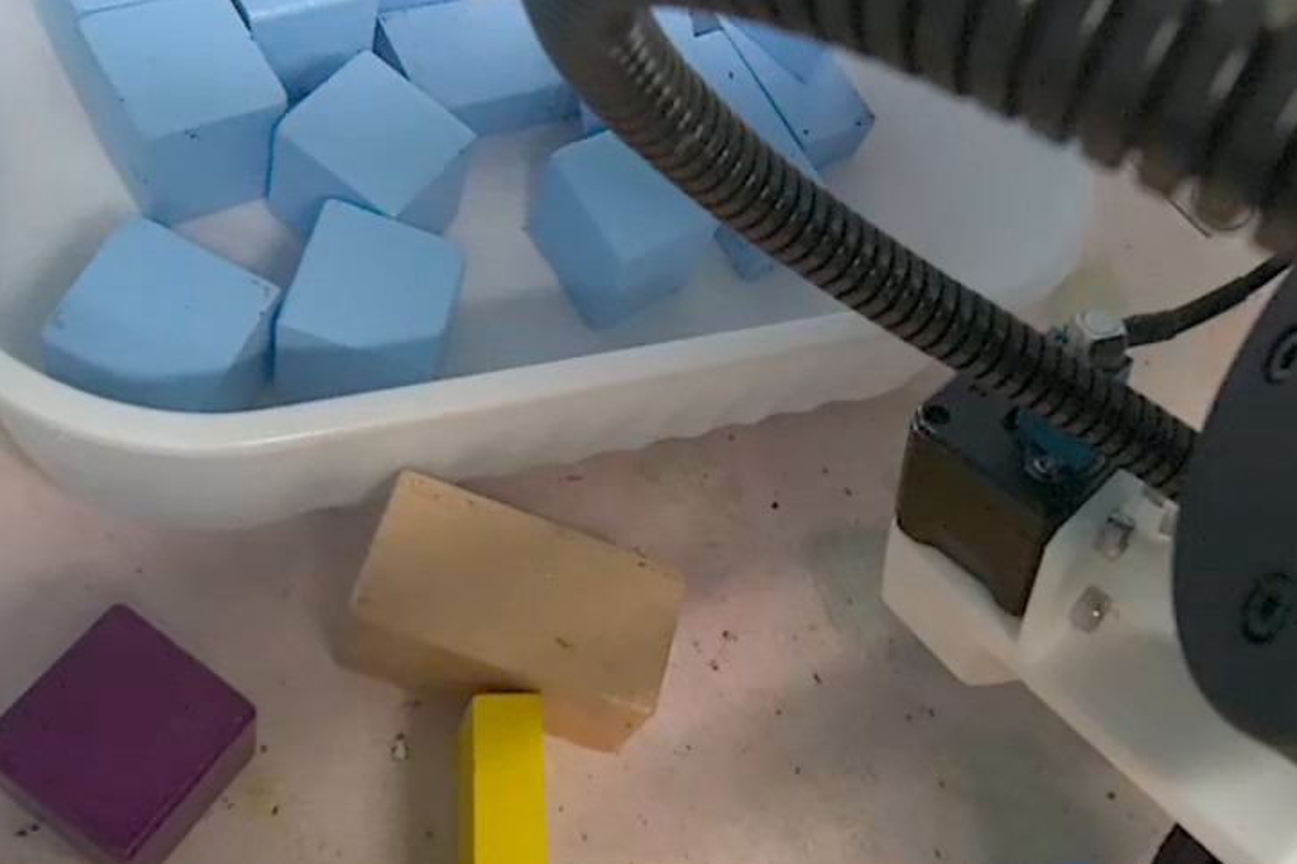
From the image, the width of the purple cube is estimated at 1.3 inches.
Between the wooden brick at (493, 602) and the purple cube, the object deeper in the scene is the wooden brick.
Physically, the wooden brick at (493, 602) is about 2.3 inches in length.
